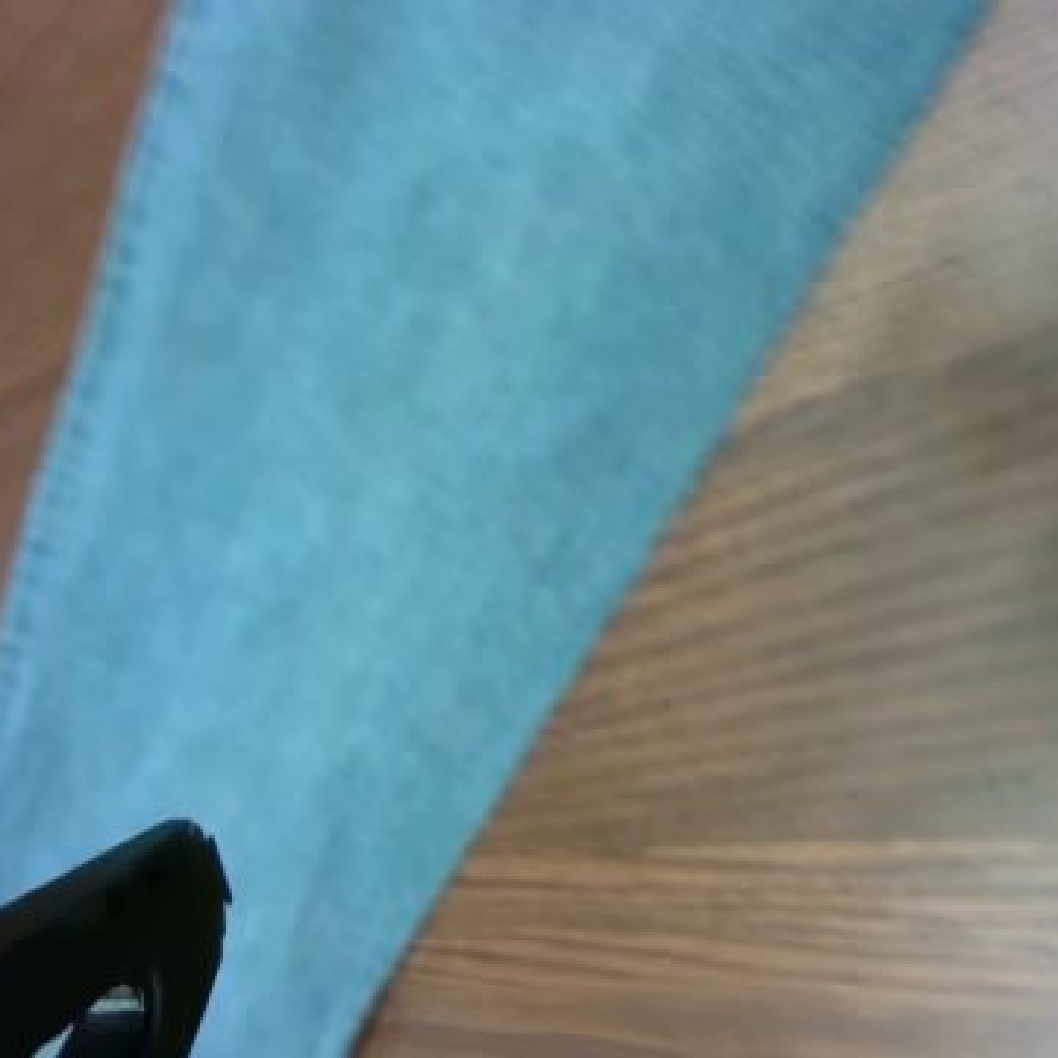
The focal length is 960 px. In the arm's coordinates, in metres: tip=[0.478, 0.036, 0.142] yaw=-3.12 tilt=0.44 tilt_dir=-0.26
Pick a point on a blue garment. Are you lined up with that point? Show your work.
Blue garment: at (483, 210)
Where the gripper would land: (928, 498)
Offset right in the image ~ -0.124 m
Offset up in the image ~ 0.065 m
Image right, in the arm's axes = (cos(yaw), sin(yaw)) = (cos(-3.12), sin(-3.12)) = (-1.000, -0.022)
Image up, in the arm's axes = (-sin(yaw), cos(yaw)) = (0.022, -1.000)
Move = offset right * image right + offset up * image up = -0.124 * (-1.000, -0.022) + 0.065 * (0.022, -1.000) = (0.125, -0.062) m
Goal = tip + move = (0.478, 0.036) + (0.125, -0.062) = (0.603, -0.026) m
Distance to move = sqrt(0.125**2 + (-0.062)**2) = 0.140 m
Lined up (within 0.02 m)? 0.140 >= 0.02, so no
